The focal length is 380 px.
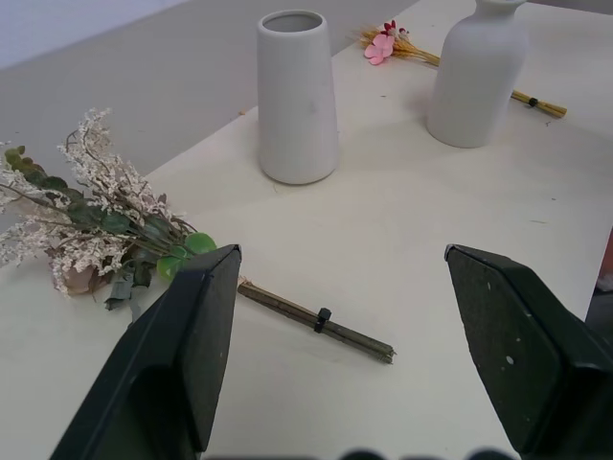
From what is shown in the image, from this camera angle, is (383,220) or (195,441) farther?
(383,220)

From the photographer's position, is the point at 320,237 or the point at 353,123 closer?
the point at 320,237

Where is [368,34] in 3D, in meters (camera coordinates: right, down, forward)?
(0.093, -0.299, 0.568)

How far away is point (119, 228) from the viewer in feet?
0.850

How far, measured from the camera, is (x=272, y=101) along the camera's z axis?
1.016 feet

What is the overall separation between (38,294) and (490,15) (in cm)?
44.0

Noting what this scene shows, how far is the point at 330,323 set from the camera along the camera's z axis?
256mm

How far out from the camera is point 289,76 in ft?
0.953

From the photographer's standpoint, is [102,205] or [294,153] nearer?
[102,205]

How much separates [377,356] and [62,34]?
2.186 ft

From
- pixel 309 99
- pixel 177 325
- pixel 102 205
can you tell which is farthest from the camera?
pixel 309 99

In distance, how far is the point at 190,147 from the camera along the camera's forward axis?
1.366 feet

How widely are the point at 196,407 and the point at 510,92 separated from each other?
16.06 inches

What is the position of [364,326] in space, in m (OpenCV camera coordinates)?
(0.040, 0.067, 0.266)

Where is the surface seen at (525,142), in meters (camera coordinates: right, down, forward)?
(0.235, -0.097, 0.403)

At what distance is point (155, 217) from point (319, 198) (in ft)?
0.488

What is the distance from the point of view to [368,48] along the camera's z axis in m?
0.545

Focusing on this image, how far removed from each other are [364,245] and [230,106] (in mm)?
266

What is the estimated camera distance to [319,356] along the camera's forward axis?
25.3 centimetres

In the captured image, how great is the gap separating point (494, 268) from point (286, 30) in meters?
0.290

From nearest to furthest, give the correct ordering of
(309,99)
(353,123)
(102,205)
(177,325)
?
(177,325), (102,205), (309,99), (353,123)

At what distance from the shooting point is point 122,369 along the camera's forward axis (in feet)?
0.199

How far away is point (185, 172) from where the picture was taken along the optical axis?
390 millimetres
